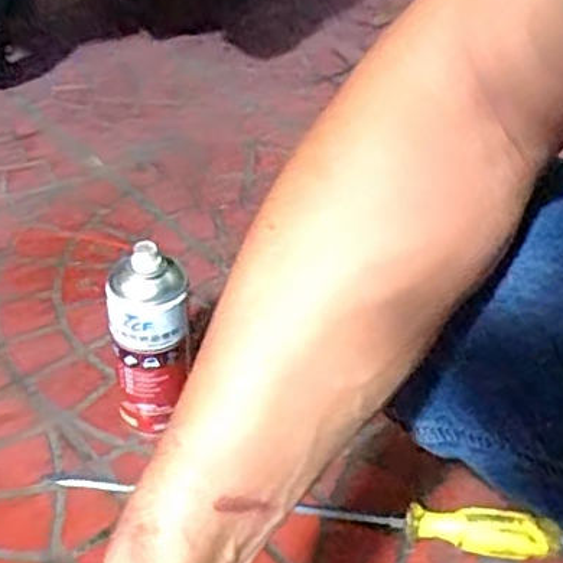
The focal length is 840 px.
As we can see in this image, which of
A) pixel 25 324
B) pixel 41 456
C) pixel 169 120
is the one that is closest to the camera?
pixel 41 456

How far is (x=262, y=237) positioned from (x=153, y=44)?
1.033 m

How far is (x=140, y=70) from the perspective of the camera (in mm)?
1239

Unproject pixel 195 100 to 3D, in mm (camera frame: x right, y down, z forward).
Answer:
(-125, -262, 1215)

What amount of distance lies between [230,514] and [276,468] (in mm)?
25

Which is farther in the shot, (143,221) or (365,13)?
(365,13)

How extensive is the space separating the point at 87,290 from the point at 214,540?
59.9 cm

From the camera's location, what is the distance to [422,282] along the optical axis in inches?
12.80

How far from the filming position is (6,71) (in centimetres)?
133.1

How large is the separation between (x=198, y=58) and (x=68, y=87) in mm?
238

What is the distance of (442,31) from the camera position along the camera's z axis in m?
0.323

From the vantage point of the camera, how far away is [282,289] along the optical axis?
319mm

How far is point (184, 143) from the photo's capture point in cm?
111.4

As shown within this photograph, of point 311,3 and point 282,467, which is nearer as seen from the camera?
point 282,467

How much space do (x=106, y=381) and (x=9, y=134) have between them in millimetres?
475

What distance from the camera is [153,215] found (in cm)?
97.6

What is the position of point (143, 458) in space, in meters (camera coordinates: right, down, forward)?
(-0.118, 0.152, 0.709)

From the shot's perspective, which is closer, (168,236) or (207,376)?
(207,376)

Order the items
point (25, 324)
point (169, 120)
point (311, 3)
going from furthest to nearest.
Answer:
point (311, 3), point (169, 120), point (25, 324)

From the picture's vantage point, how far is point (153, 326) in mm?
647

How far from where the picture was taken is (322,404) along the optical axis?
321mm

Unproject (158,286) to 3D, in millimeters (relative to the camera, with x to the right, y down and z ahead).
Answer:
(-95, 4, 639)

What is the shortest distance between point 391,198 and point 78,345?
0.553 m
